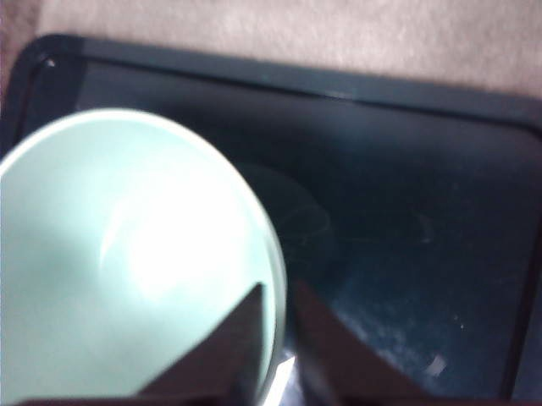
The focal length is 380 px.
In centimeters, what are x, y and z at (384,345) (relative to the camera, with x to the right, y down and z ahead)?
(4.1, 5.6, 14.8)

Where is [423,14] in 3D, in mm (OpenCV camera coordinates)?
(58, -75, 153)

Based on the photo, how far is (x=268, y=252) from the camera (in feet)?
0.340

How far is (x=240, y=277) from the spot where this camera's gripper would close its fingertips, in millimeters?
31

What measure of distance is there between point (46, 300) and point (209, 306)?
0.205ft

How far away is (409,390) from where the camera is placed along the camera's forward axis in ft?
0.221

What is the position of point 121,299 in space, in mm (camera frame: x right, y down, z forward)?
(-65, 41, 161)

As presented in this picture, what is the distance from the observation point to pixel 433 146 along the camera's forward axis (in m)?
0.147

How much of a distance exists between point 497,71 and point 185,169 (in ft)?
0.406

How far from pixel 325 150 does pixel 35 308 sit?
0.128m

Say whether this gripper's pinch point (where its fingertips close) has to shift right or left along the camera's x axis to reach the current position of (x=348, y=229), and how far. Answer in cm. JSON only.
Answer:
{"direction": "right", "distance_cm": 2.8}

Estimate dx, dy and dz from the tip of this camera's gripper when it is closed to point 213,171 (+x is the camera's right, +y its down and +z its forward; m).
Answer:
(-0.024, -0.041, 0.013)

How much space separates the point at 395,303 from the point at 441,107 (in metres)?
0.077

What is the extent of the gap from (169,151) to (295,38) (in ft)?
0.251

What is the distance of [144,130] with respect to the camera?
0.418ft

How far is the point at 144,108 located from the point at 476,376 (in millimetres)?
178

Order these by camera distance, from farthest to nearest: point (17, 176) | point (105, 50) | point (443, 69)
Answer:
point (105, 50) > point (443, 69) > point (17, 176)

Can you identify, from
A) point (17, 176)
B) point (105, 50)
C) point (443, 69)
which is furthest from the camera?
point (105, 50)

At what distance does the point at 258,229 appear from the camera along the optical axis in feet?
0.351

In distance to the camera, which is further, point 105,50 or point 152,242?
point 105,50

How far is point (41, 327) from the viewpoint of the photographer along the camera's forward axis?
0.145 m

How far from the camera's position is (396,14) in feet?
0.511

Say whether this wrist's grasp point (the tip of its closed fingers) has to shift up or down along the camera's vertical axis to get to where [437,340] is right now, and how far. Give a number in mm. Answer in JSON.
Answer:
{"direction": "down", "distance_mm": 22}

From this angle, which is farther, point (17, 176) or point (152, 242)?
point (152, 242)

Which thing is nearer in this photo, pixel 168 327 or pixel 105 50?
pixel 168 327

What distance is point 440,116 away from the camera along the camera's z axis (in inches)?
5.79

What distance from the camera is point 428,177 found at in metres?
0.147
